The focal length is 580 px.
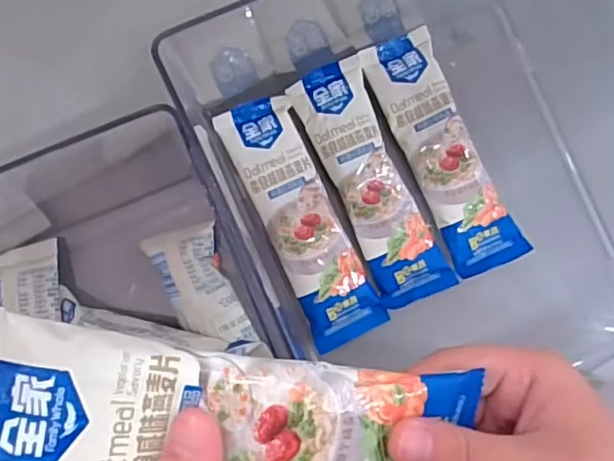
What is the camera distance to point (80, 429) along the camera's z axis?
166 mm

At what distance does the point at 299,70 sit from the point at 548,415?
0.270 metres

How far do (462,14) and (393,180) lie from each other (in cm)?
13.8

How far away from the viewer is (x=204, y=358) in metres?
0.177

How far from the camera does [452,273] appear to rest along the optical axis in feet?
1.296

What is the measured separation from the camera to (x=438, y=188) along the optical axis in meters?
0.393

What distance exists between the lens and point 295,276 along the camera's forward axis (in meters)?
0.385

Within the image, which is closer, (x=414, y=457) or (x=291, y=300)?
(x=414, y=457)

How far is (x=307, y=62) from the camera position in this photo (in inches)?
15.44

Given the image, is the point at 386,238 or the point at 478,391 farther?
the point at 386,238

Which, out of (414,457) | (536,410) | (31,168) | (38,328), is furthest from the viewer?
(31,168)

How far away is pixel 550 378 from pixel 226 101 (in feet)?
0.856

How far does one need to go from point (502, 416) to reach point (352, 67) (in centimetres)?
25.3

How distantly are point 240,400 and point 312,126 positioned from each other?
0.245 meters

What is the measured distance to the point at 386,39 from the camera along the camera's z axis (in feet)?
1.306

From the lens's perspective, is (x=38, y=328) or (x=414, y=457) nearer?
(x=38, y=328)

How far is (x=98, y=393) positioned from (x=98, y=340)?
1.5 cm

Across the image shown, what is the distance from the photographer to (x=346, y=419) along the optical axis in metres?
0.186

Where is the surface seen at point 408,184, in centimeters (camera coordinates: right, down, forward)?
(7.0, -3.2, 39.9)

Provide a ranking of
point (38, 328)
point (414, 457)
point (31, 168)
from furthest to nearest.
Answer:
point (31, 168)
point (414, 457)
point (38, 328)

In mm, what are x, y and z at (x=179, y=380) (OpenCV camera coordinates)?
(-38, 45, 172)

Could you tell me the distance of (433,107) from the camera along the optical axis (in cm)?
39.3

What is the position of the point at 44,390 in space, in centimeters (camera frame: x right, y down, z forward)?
(-7.5, 4.6, 16.5)
